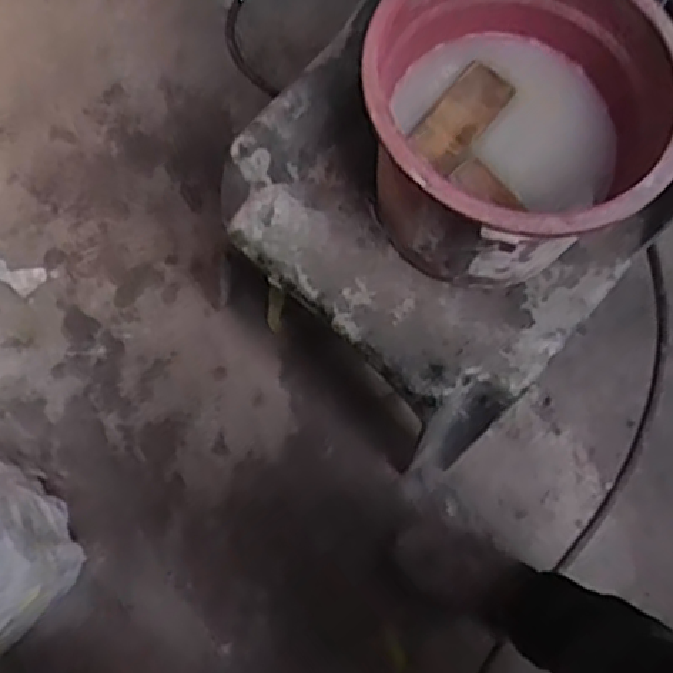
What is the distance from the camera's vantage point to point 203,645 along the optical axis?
1256 mm

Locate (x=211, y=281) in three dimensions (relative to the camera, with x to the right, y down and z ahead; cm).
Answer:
(-19.3, -8.5, 135.3)

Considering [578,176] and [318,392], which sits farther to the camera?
[318,392]

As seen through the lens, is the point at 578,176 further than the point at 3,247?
No

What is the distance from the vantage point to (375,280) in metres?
0.923

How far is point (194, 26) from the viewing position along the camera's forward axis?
145.0 centimetres

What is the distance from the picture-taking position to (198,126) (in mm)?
1409

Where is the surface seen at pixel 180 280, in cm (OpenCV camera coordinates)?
(-24.3, -8.8, 136.3)

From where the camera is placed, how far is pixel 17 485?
1035mm

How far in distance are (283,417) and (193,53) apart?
24.23 inches

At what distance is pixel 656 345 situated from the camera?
1.363m

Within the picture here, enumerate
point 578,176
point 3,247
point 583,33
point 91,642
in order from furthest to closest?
point 3,247
point 91,642
point 578,176
point 583,33

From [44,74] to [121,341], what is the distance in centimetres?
46.4

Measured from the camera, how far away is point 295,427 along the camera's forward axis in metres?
1.304

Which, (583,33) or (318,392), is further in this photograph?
(318,392)

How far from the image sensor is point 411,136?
2.826 feet

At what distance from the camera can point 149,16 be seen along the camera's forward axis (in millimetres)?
1453

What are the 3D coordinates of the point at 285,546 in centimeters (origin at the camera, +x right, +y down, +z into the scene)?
(-7.5, 31.0, 128.3)

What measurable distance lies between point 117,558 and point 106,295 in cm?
39.7

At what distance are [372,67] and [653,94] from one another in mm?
270

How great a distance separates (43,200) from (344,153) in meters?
0.649

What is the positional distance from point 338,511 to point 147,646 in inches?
13.17

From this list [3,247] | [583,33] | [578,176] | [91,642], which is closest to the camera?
[583,33]
